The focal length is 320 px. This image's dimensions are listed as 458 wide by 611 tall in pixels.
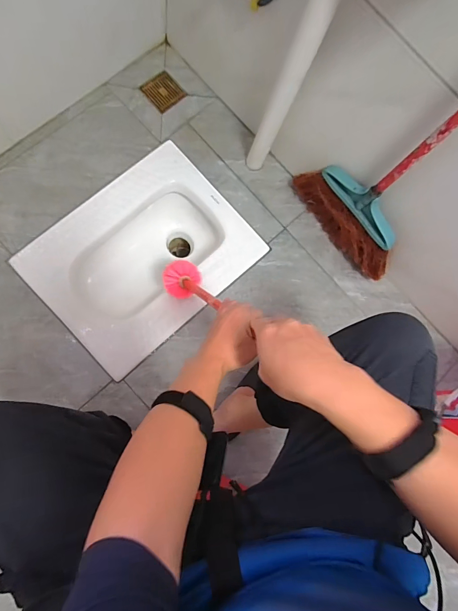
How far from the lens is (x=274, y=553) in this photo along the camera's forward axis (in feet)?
1.079

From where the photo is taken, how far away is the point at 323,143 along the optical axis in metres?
0.852

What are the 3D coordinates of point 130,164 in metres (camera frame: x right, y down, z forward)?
(-0.274, -0.373, 0.893)

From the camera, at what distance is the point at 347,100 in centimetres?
76.2

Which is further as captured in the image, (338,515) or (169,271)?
(169,271)

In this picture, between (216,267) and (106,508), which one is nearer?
(106,508)

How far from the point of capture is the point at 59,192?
2.736 ft

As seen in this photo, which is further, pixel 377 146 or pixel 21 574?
pixel 377 146

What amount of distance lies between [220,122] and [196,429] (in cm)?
93.1

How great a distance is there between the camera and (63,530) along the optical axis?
308 mm

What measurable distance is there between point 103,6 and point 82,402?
0.991 m

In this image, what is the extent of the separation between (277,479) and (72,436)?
0.285m

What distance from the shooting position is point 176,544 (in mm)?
246

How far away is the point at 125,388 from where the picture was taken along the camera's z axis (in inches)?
29.78

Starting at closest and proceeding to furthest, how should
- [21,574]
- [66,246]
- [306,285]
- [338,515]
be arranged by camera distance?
[21,574] → [338,515] → [66,246] → [306,285]

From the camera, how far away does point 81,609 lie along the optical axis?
18.0cm

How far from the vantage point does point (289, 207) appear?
0.962 meters

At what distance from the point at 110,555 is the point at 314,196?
2.911 ft

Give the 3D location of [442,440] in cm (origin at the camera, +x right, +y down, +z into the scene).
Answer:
(17.5, 11.5, 27.8)

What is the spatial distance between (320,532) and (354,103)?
800mm

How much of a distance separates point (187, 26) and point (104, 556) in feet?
3.707

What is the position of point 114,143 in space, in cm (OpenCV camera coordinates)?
(-31.8, -43.0, 89.4)

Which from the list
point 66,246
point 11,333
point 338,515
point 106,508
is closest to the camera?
point 106,508
